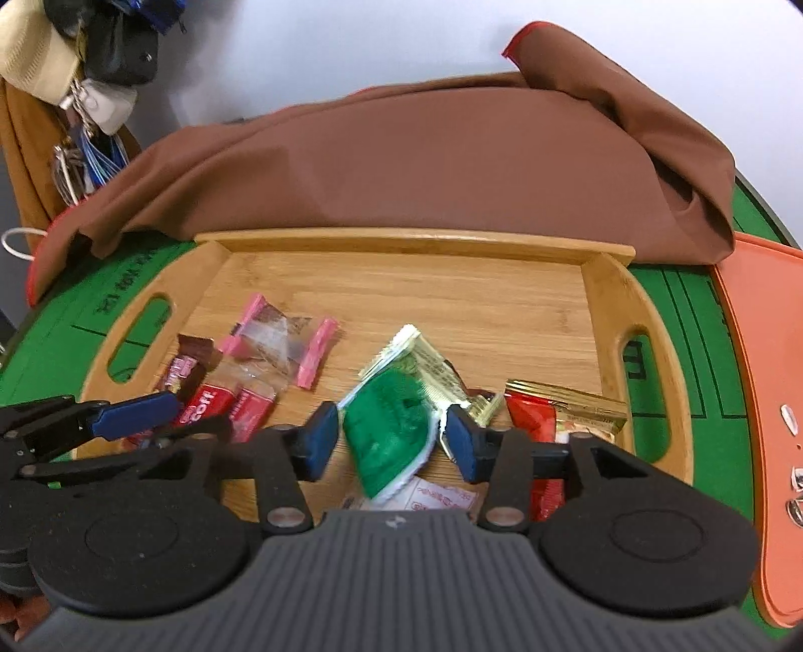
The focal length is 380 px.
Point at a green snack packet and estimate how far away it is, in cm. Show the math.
Location: (389, 420)
Edges: (351, 449), (432, 413)
Size in the image = √((432 − 351)² + (449 − 413)²) = 89 px
Actual size ≈ 3.6 cm
Depth = focal length × actual size / size in the image = 380 × 3.6 / 89 = 15.4 cm
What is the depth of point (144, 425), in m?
0.167
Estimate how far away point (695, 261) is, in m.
0.237
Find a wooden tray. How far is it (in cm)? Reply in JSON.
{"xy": [508, 306], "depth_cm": 23.5}
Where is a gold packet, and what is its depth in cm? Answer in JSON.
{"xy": [578, 411], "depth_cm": 14.8}
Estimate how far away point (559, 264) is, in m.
0.256
